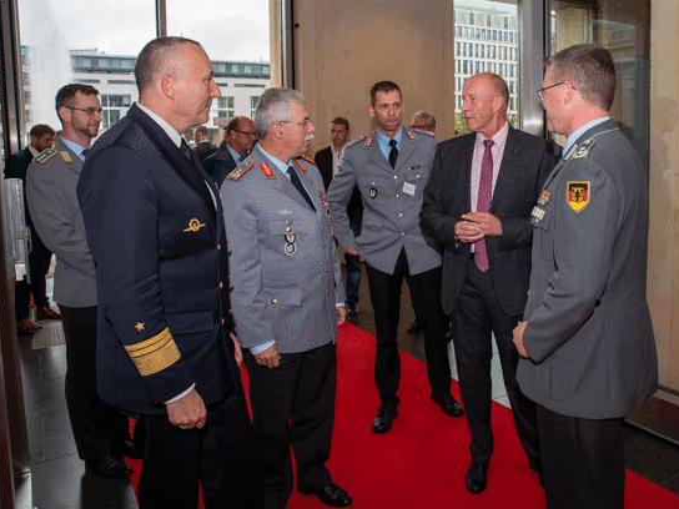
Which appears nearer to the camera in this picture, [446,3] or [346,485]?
[346,485]

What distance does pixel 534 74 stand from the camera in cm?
325

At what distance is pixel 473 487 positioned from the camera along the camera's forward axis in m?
2.40

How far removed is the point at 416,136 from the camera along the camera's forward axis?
3.10 metres

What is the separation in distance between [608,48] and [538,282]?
6.45ft

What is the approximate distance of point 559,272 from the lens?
1.53 metres

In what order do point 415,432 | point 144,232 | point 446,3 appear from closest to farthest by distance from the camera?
point 144,232 < point 415,432 < point 446,3

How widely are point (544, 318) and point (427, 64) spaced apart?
708 cm

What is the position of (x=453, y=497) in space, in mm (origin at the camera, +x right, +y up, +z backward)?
(469, -997, -2375)

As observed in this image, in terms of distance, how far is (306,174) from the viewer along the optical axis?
2.43 metres

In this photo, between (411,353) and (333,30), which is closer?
(411,353)

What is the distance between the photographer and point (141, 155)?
1.46 metres

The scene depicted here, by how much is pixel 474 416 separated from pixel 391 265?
0.90 m

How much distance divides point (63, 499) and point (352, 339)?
2438 mm

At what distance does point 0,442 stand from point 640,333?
193 cm

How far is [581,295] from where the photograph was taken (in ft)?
4.85

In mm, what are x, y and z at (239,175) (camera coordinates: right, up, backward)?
(-375, 296, -2177)

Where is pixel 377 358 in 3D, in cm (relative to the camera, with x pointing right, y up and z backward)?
(21, -57, -318)

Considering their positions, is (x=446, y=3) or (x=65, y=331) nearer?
(x=65, y=331)

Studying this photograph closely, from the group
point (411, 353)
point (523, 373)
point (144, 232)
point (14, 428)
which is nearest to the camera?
point (144, 232)

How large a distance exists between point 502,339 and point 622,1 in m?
1.91

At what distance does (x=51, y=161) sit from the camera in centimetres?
258

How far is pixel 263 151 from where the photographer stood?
7.37 feet
